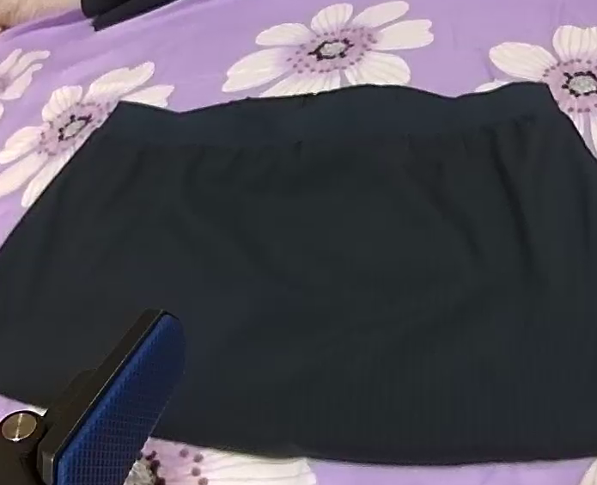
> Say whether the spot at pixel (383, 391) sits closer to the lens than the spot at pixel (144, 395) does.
no
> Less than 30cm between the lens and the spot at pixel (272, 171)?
no
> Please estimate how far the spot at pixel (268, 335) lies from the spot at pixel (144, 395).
24.4cm
